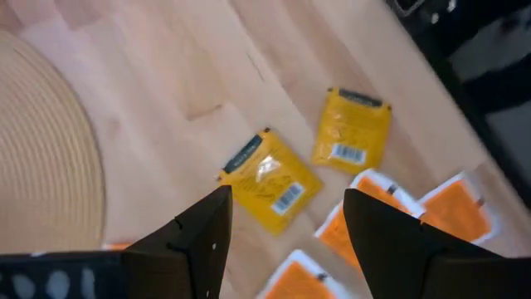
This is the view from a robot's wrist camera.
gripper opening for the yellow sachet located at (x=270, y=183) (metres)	0.074
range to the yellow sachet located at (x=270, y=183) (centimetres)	23.5
